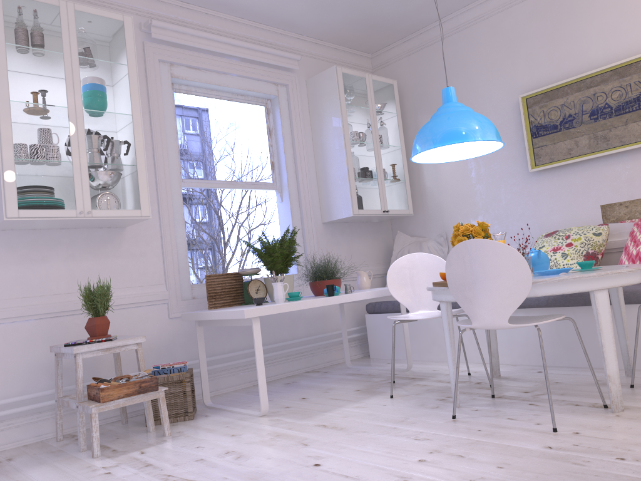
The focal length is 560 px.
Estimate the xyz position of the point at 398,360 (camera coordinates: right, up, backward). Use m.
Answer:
(0.64, -0.99, -4.59)

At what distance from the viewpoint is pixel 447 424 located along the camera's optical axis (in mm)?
2591

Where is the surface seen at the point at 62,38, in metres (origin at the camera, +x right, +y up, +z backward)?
(-1.50, 1.18, -3.23)

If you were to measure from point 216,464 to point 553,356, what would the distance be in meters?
2.35

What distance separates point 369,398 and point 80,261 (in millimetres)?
2000

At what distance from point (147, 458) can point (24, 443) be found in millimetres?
1010

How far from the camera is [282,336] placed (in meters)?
4.51

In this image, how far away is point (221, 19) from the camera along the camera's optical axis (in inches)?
175

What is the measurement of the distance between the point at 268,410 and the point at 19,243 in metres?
1.78

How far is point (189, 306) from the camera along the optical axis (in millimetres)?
3988

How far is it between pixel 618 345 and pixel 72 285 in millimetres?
3371

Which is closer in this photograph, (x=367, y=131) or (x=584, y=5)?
(x=584, y=5)

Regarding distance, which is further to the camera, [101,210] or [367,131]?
[367,131]

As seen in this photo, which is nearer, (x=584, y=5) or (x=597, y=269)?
(x=597, y=269)

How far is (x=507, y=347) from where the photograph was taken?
389cm

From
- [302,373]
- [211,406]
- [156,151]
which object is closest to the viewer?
[211,406]

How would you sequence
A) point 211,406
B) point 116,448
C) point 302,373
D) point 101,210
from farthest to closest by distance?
point 302,373 → point 211,406 → point 101,210 → point 116,448

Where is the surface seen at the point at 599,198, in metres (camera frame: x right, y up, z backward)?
(2.07, 0.31, -4.11)

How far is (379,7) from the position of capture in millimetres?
4640

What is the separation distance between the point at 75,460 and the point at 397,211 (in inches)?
130

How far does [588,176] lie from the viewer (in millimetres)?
4164

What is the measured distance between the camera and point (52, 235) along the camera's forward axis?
3.44 m

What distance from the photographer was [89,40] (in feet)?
11.0
